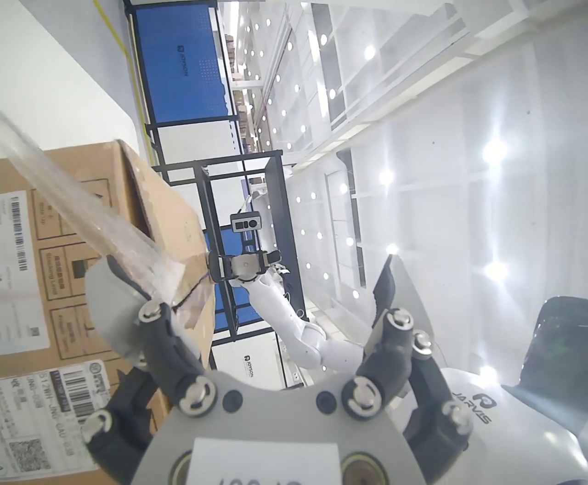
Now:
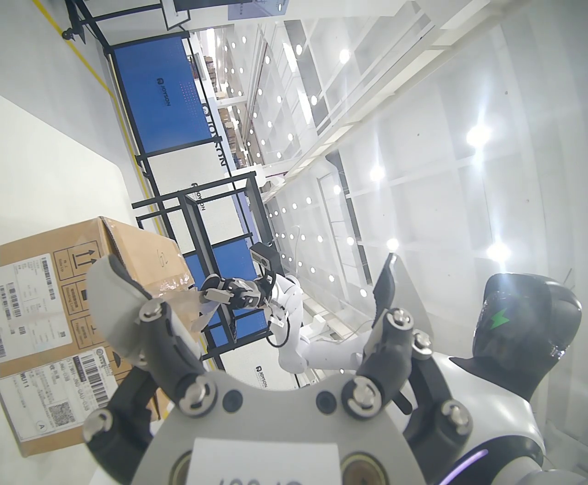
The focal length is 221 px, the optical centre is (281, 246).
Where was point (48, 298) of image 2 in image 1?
[14, 267]
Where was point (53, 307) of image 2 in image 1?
[23, 284]
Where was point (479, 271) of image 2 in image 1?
[475, 287]
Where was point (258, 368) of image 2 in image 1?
[246, 357]
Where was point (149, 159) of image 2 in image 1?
[160, 129]
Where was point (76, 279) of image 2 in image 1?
[66, 241]
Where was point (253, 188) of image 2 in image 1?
[277, 168]
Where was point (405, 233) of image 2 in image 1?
[407, 241]
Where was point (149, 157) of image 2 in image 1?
[160, 127]
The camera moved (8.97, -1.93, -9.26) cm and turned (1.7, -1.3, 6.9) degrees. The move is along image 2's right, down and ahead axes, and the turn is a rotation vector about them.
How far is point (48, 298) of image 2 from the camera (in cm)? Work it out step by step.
In image 1: (14, 267)
Lens distortion: too large to triangulate
Depth by eye ≈ 21.7 cm
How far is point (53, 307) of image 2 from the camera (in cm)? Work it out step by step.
In image 1: (23, 284)
Lens distortion: too large to triangulate
Depth by eye ≈ 21.7 cm
